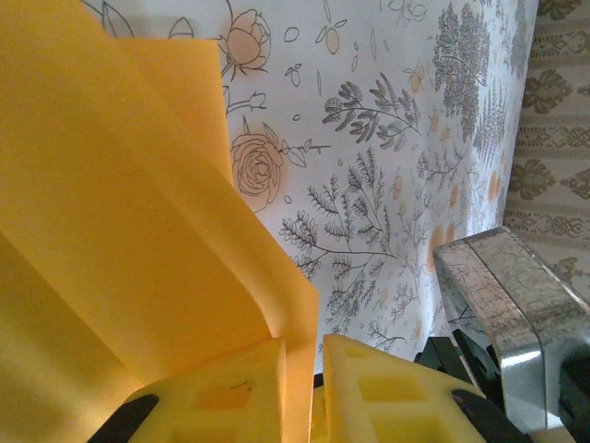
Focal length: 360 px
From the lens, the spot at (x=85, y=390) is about 0.081 m away.
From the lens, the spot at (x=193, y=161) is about 0.083 m away.
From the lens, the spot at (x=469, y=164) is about 0.345 m away.
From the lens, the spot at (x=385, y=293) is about 0.226 m away.
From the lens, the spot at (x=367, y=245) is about 0.195 m away.
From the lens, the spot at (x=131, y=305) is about 0.083 m away.
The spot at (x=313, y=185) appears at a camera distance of 0.146 m.
